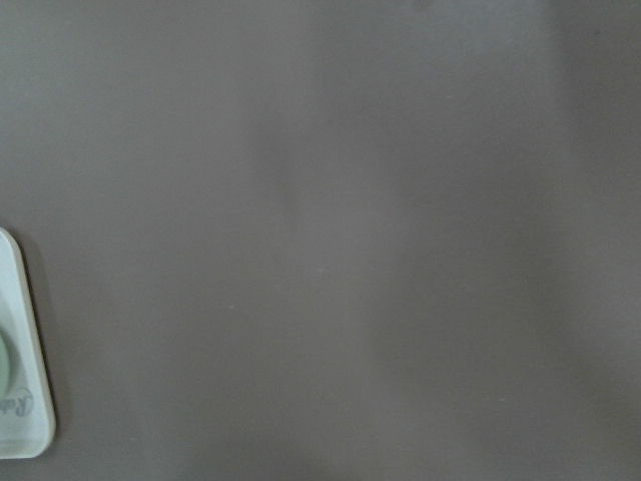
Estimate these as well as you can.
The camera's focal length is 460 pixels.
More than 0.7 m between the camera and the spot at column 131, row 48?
No.
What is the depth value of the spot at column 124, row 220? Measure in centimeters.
About 38.6 cm.
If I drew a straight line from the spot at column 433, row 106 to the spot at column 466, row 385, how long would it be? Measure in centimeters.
About 18.3 cm.
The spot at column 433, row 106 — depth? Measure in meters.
About 0.298 m.
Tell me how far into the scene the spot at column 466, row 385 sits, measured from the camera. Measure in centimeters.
About 30.4 cm.
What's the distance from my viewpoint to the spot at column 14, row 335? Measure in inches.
About 17.1 in.
